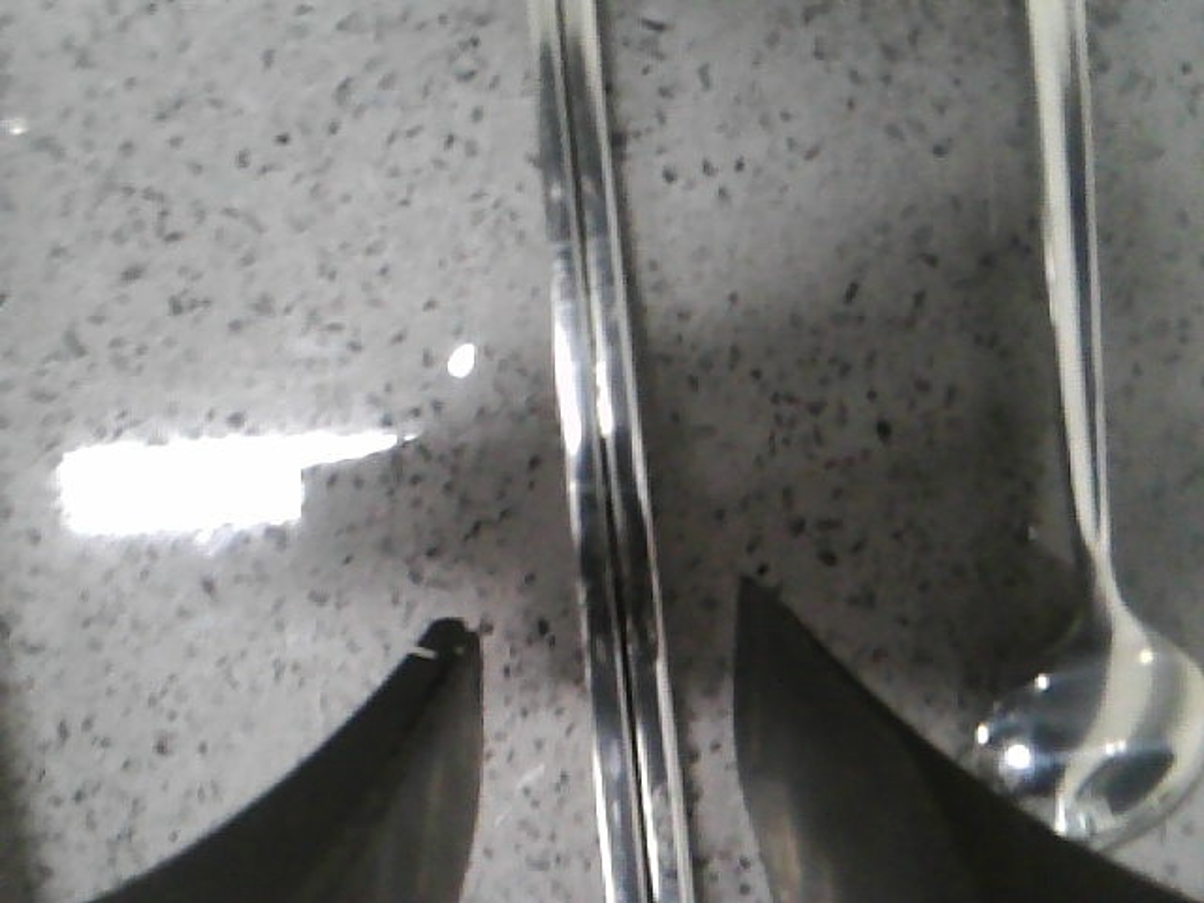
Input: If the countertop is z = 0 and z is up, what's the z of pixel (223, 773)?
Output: Its height is 0.0 centimeters.
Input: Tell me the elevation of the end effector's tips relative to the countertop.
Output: I'd estimate 2.6 centimeters.
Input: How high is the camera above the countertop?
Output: It's 13.4 centimeters up.
